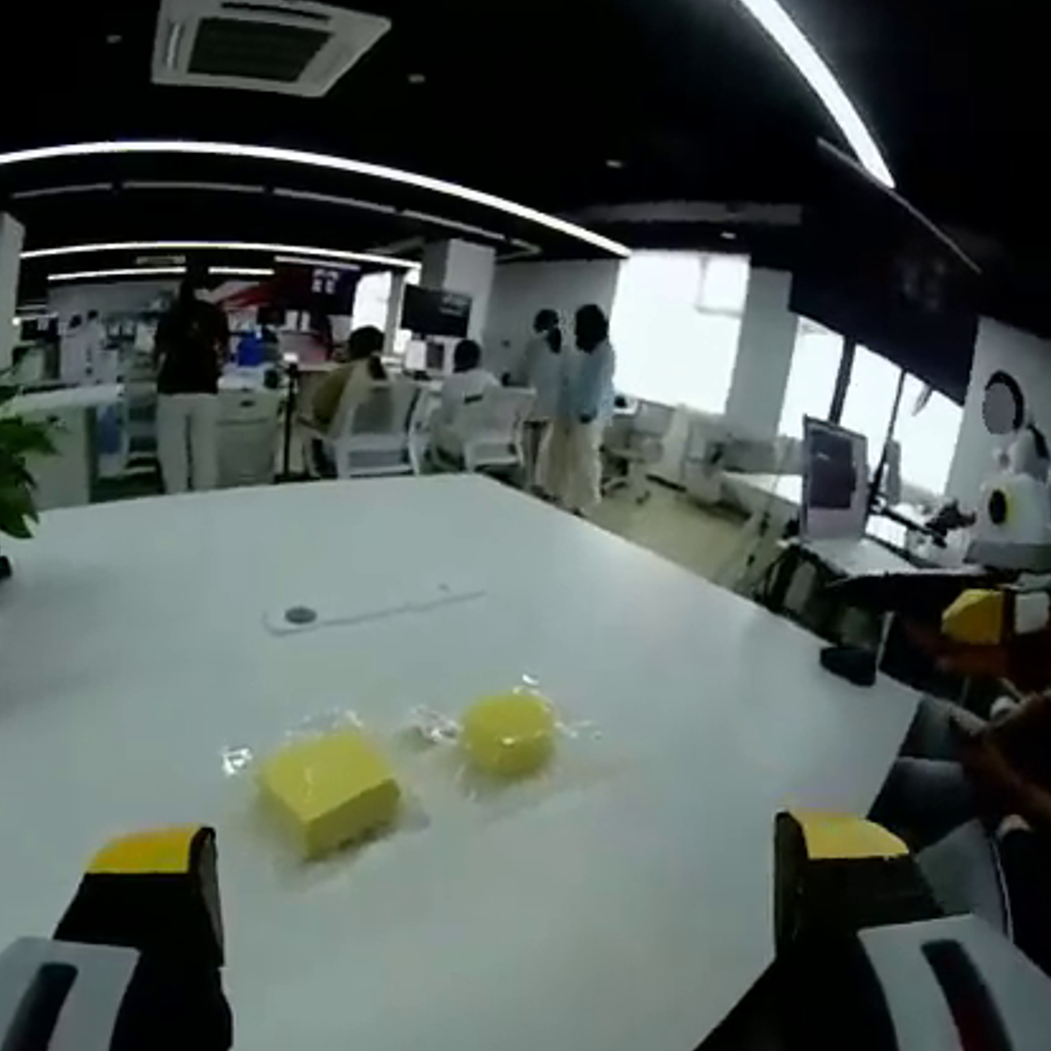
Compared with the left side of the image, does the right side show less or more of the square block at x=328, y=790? less
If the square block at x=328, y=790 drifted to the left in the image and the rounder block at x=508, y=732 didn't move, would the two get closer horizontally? no
